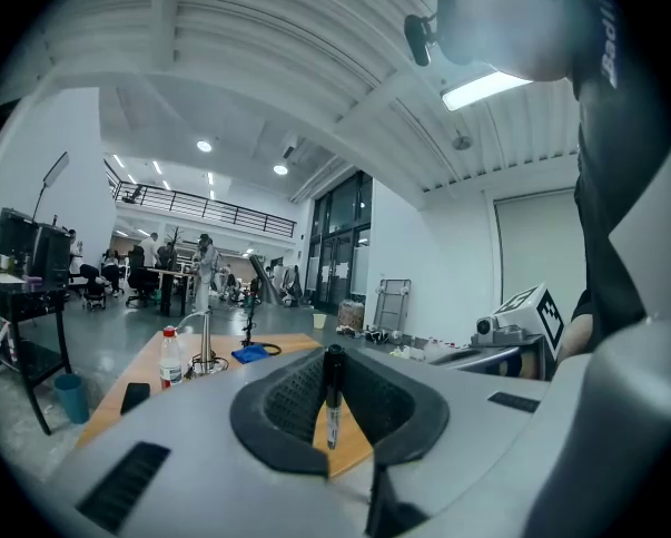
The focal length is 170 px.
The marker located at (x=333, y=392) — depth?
In this image, the depth of the marker located at (x=333, y=392) is roughly 0.09 metres.
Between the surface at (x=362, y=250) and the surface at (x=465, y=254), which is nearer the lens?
Of the surface at (x=465, y=254) and the surface at (x=362, y=250), nearest the camera position is the surface at (x=465, y=254).
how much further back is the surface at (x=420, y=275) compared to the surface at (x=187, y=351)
The range offset of the surface at (x=420, y=275) beyond the surface at (x=187, y=351) is 2.06 metres.
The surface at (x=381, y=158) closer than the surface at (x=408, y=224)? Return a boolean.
True
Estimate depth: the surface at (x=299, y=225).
Looking through the camera, the surface at (x=299, y=225) is about 6.23 metres away.
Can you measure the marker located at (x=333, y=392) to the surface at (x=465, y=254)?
From the marker located at (x=333, y=392) to the surface at (x=465, y=254) it is 2.82 metres.
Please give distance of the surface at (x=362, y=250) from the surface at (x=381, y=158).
Measured point to point, the surface at (x=362, y=250) and the surface at (x=381, y=158) are 2.54 metres apart.
